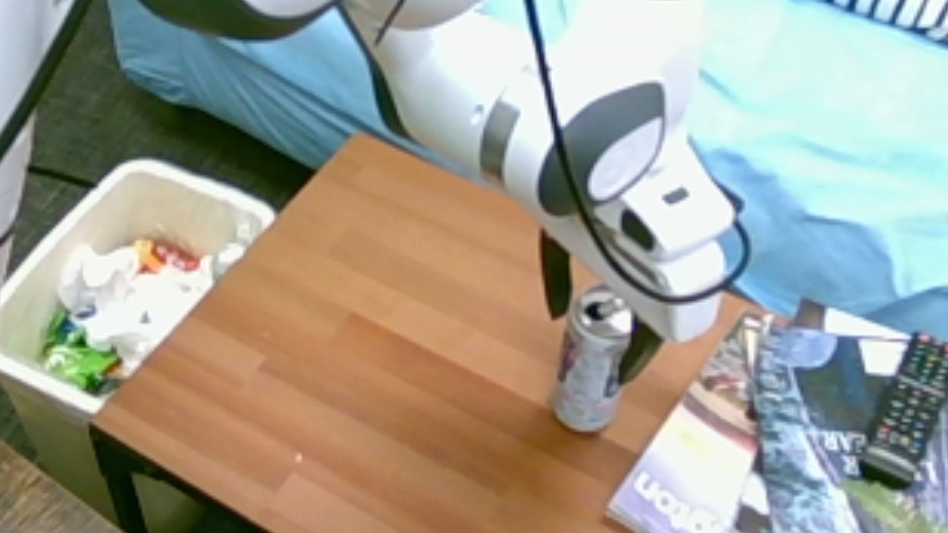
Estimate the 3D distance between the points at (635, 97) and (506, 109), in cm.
7.8
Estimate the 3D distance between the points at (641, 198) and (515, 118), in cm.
13.8
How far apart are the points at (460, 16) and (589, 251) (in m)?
0.389
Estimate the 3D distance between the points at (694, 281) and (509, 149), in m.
0.184
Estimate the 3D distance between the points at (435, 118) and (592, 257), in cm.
21.3
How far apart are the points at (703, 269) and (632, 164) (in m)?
0.120
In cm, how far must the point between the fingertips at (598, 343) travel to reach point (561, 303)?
4.4
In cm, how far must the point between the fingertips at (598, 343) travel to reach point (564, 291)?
5.0
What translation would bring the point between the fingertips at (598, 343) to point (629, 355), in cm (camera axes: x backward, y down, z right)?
6.0, 0.3, 1.0
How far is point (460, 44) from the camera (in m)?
0.776
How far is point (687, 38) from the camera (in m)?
0.766
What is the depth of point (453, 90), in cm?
76.6
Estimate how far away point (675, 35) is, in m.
0.757
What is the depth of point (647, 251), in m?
0.824
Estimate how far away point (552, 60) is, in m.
0.747
